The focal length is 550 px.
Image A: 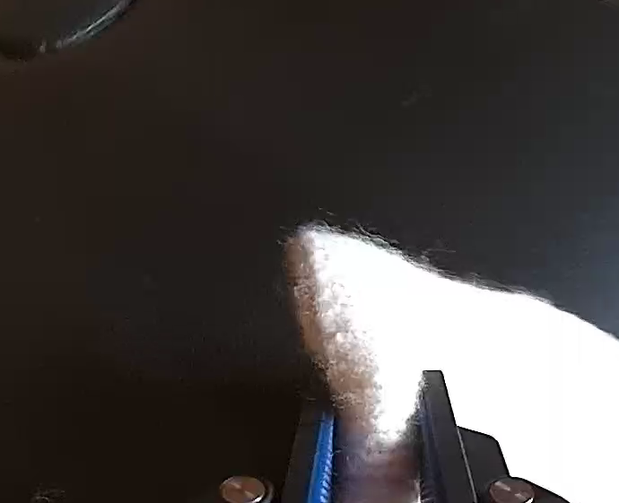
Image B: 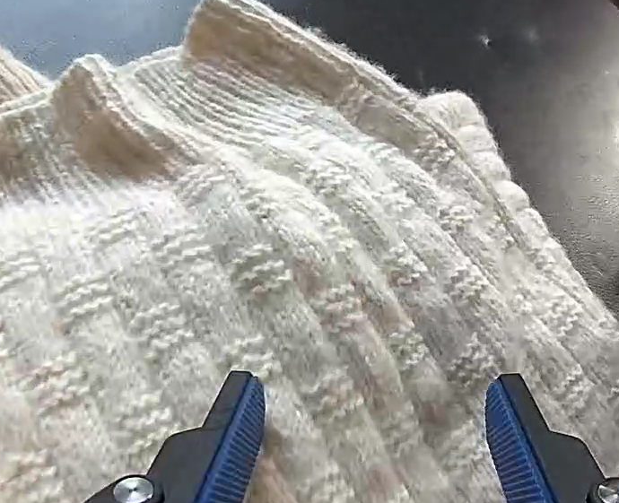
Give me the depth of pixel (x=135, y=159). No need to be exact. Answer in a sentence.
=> The camera is 17 cm from pixel (x=135, y=159).
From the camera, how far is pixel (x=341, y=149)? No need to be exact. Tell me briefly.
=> Around 19 cm.
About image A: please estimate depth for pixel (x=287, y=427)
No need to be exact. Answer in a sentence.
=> The depth is 19 cm.
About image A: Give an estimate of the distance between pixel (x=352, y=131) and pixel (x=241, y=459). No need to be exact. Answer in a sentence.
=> They're about 16 cm apart.
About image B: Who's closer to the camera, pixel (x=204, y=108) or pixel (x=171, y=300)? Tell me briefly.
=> Pixel (x=171, y=300), it seems.
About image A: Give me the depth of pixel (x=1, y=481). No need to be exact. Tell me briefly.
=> Somewhere near 17 cm.
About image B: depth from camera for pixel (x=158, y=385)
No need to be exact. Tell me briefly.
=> About 13 cm from the camera.
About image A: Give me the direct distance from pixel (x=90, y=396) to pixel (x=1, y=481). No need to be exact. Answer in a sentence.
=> It comes to 5 cm.
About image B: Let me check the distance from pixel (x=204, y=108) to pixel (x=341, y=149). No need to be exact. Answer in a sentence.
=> The distance is about 5 cm.
